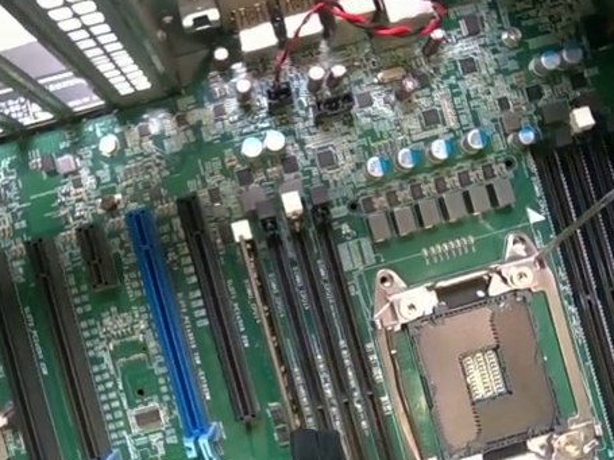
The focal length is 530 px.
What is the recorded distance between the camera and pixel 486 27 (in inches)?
8.92

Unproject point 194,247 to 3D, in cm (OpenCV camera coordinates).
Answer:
(-4.3, 0.7, 20.2)

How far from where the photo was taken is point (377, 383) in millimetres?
215

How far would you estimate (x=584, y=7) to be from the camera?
0.230 metres

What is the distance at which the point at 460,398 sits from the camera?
0.706 feet

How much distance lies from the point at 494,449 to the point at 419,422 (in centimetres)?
3.2

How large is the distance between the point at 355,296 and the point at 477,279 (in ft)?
0.163

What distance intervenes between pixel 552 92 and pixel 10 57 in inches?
8.01

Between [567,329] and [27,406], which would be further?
[567,329]

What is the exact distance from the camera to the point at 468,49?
226 mm

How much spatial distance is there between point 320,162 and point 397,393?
0.099 m

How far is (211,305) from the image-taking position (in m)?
0.201

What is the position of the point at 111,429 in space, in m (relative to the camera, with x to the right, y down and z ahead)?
(-0.079, 0.081, 0.207)

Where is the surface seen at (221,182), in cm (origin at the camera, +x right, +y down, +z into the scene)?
(-3.5, -1.9, 21.6)

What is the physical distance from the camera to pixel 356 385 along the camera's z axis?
214mm

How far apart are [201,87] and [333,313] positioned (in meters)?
0.107

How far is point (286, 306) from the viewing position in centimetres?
21.0

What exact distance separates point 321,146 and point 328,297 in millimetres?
62

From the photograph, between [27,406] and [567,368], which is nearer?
[27,406]

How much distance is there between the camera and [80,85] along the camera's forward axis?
7.36 inches
